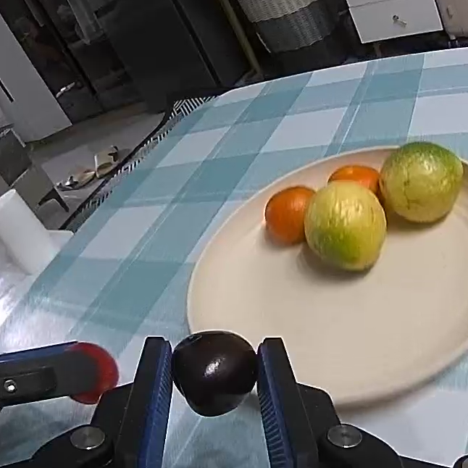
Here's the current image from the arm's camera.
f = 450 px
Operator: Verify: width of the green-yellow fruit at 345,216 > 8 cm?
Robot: no
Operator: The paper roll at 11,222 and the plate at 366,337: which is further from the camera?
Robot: I think the paper roll.
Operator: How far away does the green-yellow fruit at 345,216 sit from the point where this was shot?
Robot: That's 23.5 cm.
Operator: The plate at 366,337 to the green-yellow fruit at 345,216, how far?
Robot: About 6.6 cm, straight-line.
